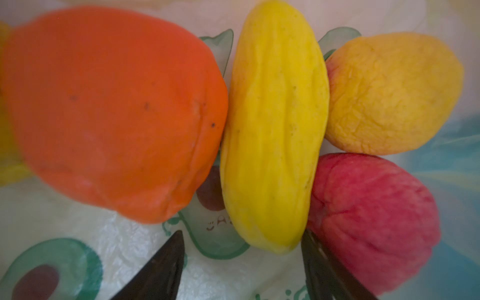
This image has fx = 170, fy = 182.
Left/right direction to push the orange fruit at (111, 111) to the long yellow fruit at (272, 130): right.
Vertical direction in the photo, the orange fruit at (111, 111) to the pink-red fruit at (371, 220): down.
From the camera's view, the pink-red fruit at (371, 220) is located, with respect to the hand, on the right.
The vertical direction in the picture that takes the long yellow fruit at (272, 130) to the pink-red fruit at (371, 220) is down.
